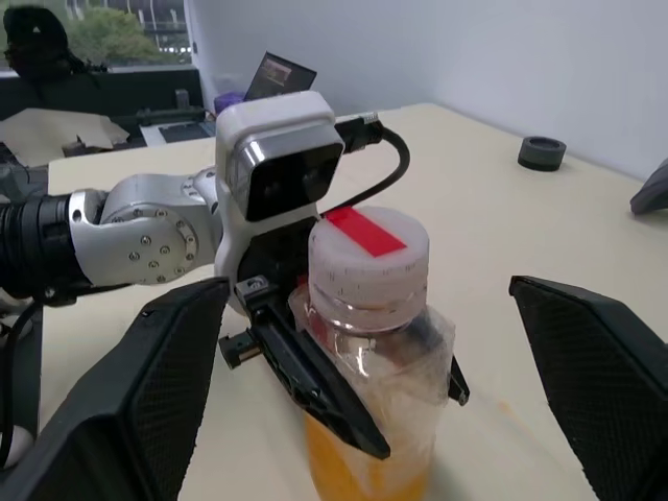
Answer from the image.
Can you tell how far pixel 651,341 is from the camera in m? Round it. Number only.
0.07

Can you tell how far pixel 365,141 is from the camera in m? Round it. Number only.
0.19

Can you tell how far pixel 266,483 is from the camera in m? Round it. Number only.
0.23

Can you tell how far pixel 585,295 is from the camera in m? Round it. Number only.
0.08

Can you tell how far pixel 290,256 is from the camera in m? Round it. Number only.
0.19

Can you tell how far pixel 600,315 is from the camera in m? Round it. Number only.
0.07

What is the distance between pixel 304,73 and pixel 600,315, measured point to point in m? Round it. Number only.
1.00

